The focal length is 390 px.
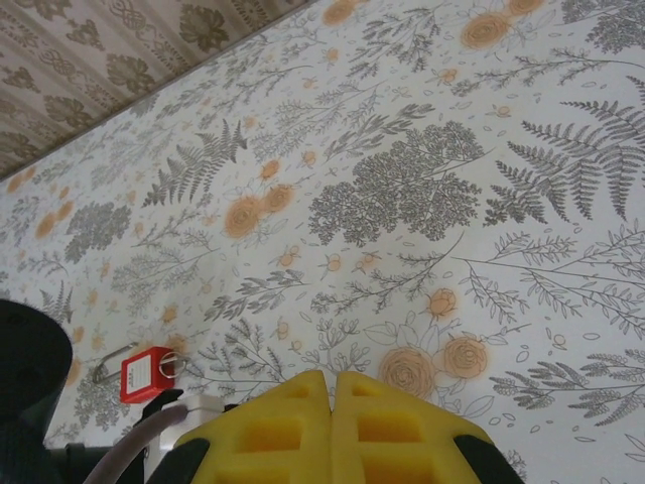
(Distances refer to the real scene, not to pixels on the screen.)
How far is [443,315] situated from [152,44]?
1.777 feet

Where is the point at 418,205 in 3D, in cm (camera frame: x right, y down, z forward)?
(7.4, -2.9, 31.2)

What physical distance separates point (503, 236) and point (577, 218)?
1.85 inches

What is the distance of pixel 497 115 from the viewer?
0.312 metres

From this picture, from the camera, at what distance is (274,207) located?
1.248 feet

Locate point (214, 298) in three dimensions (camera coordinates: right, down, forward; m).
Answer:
(-0.105, 0.054, 0.369)

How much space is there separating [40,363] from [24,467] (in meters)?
0.036

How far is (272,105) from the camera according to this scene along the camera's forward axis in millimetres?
442

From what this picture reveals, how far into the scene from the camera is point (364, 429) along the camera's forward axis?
0.072 m

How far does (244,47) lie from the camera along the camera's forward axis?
51.2cm

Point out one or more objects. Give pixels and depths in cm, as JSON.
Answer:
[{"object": "dark arm housing", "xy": [25, 383], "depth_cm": 12.7}, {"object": "red padlock", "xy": [147, 376], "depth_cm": 34.1}]

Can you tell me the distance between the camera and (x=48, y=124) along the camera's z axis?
65.6 centimetres

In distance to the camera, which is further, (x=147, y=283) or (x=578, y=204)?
(x=147, y=283)

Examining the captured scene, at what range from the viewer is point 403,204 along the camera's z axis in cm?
31.9

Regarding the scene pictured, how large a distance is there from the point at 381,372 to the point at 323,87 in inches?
11.58

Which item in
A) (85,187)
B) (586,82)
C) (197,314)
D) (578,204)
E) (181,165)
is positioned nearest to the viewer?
(578,204)

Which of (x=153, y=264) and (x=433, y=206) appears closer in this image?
(x=433, y=206)

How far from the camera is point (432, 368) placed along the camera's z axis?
26.1 centimetres
